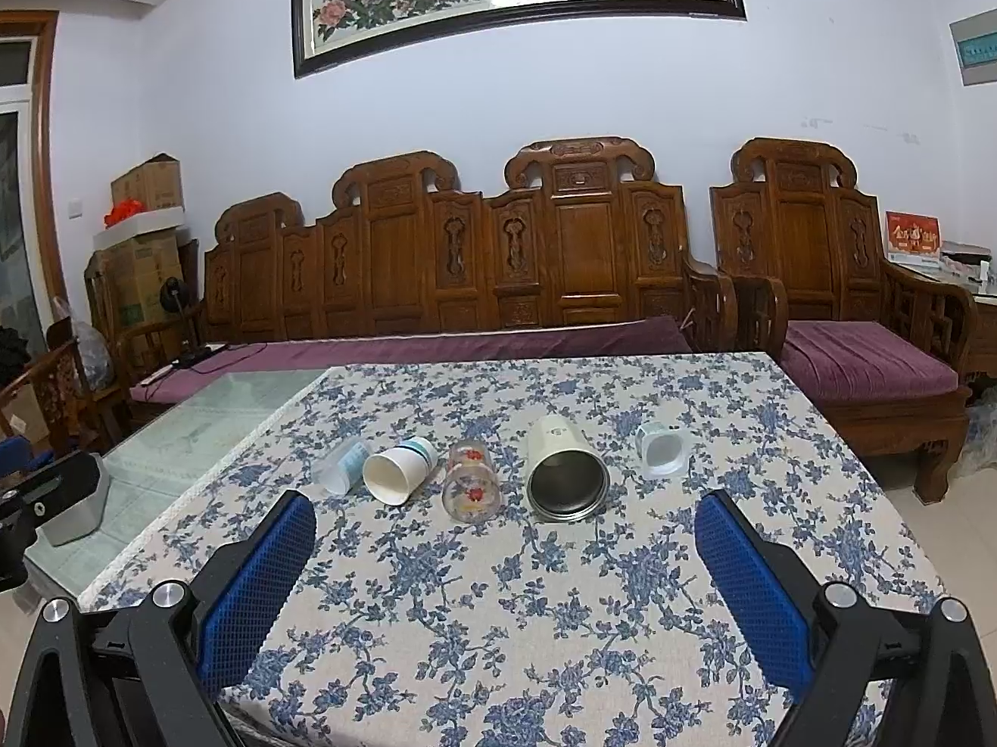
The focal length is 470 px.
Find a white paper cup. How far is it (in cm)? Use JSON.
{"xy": [393, 472], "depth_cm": 54.6}
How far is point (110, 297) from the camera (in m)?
1.549
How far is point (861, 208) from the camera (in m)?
1.271
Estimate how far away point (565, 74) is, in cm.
142.2
